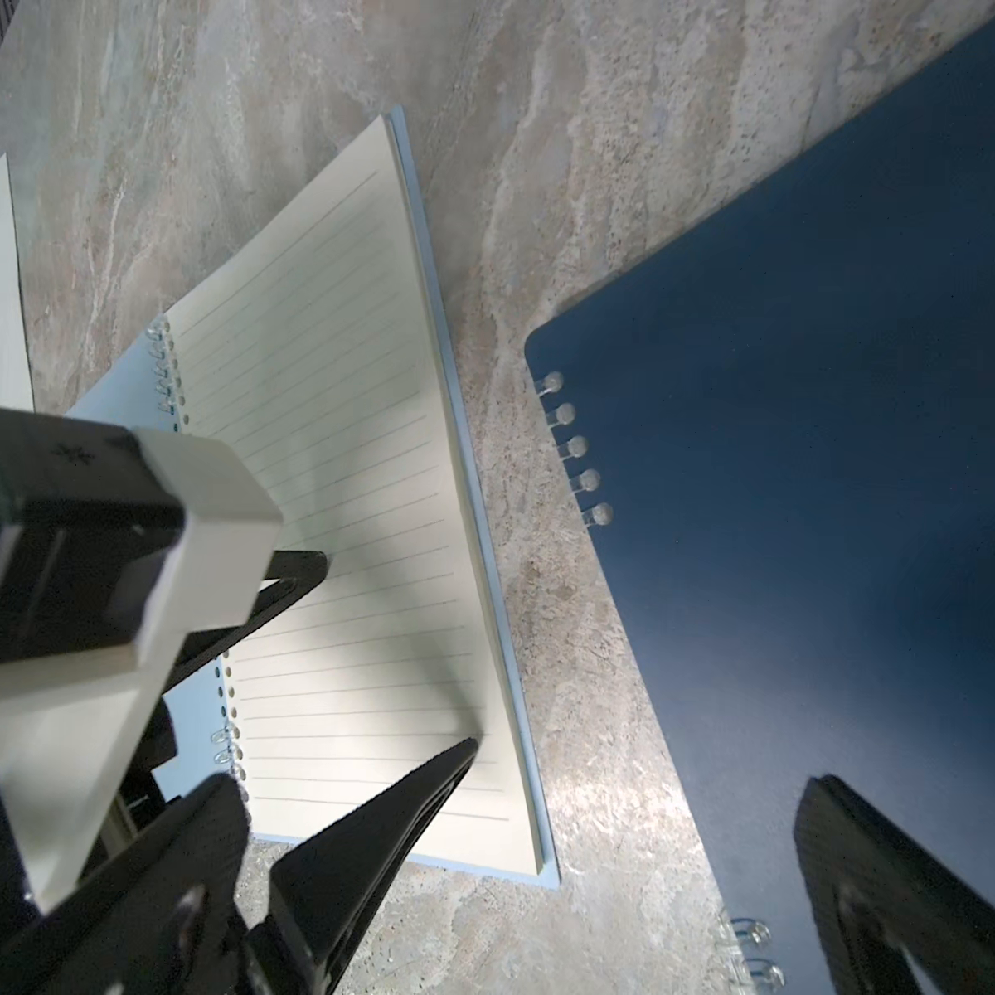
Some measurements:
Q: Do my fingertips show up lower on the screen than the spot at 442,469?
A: yes
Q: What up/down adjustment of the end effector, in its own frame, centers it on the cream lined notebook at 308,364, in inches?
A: 1.0in up
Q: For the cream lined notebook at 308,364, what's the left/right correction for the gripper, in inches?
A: 3.5in to the left
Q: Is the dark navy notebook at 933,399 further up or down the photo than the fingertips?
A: up
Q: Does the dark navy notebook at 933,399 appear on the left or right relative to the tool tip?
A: right
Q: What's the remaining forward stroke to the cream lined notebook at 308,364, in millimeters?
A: 175mm
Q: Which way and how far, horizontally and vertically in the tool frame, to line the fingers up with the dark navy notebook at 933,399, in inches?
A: 3.6in to the right / 2.0in up
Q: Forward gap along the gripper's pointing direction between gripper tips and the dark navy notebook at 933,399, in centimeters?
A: 5.4cm
